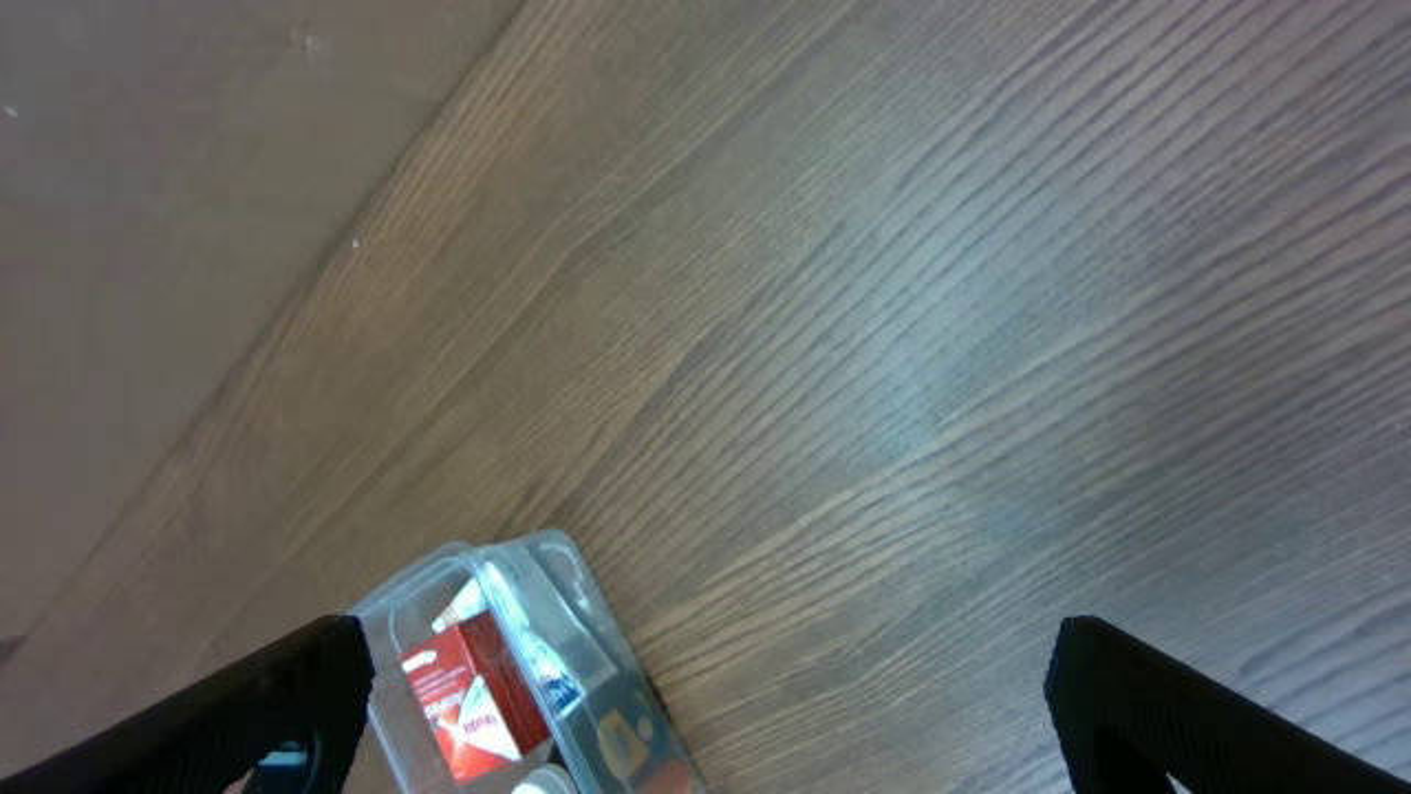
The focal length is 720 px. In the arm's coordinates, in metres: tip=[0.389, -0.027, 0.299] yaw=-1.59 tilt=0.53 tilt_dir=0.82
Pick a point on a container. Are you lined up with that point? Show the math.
Container: pixel (521, 576)
Going straight down, the gripper lands at: (938, 418)
Gap right in the picture ≈ -0.244 m
Gap up in the picture ≈ -0.110 m
Picture right, in the arm's axes = (cos(yaw), sin(yaw)) = (cos(-1.59), sin(-1.59)) = (-0.019, -1.000)
Picture up, in the arm's axes = (-sin(yaw), cos(yaw)) = (1.000, -0.019)
Move = gap right × picture right + gap up × picture up = -0.244 × (-0.019, -1.000) + (-0.110) × (1.000, -0.019) = (-0.105, 0.246) m
Target = tip + move = (0.389, -0.027) + (-0.105, 0.246) = (0.284, 0.219) m
Distance to move = √((-0.105)² + 0.246²) = 0.267 m
Lined up (within 0.02 m)? 0.267 ≥ 0.02, so no
